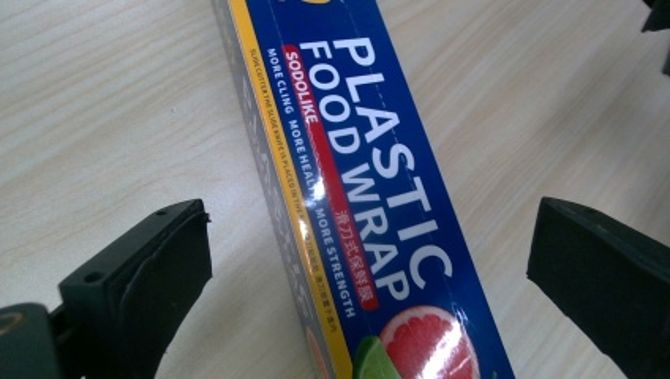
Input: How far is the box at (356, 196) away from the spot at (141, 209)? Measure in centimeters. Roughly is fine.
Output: 9cm
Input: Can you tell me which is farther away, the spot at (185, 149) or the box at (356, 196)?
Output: The spot at (185, 149)
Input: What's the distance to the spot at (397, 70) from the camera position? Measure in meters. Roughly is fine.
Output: 0.12m
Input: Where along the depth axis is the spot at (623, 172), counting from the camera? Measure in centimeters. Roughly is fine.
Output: 20cm
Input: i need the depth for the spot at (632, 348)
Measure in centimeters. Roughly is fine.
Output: 7cm
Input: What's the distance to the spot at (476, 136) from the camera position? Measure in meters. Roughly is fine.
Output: 0.18m
